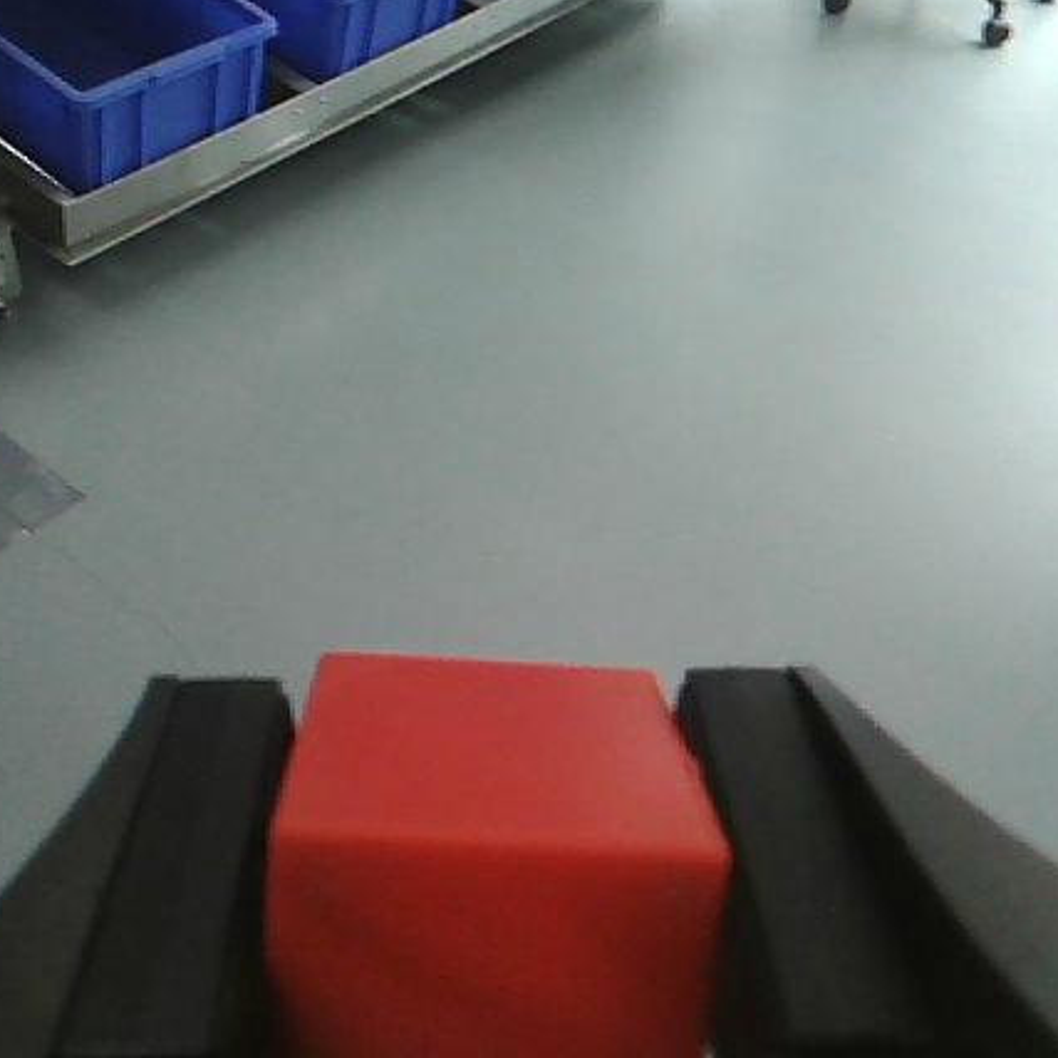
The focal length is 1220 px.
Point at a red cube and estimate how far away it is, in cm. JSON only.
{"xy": [491, 858], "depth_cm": 9.4}
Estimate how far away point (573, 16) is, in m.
2.77
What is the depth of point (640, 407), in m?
1.71
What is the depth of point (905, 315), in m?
1.93
